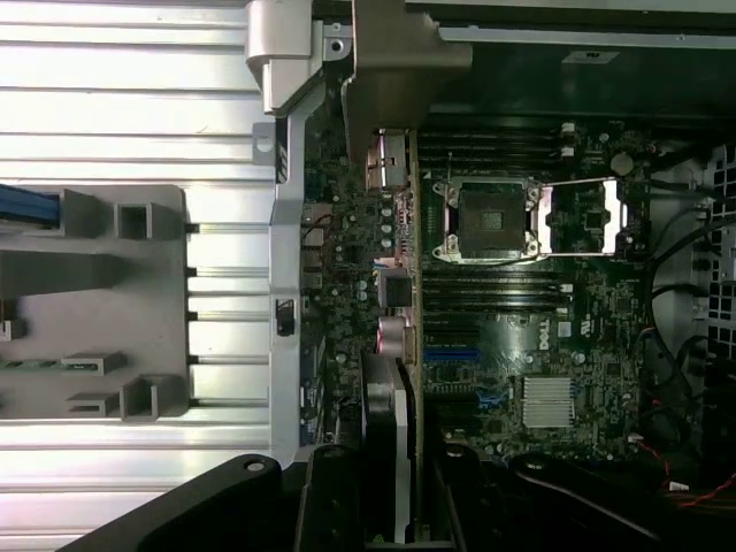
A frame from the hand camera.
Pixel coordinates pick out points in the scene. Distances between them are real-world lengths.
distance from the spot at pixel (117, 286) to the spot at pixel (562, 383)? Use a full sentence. In the real scene, the spot at pixel (117, 286) and the spot at pixel (562, 383) are separated by 40.2 cm, point to point.
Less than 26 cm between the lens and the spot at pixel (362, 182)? nope
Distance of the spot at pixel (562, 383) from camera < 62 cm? yep
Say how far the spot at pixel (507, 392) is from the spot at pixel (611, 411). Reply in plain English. Straight-line distance, the spot at pixel (507, 392) to the spot at pixel (611, 411): 9.7 cm.
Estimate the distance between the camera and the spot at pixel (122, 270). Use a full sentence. The spot at pixel (122, 270) has a depth from the camera of 39.8 cm.
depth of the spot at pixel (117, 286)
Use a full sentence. The scene depth at the spot at pixel (117, 286) is 39.9 cm.
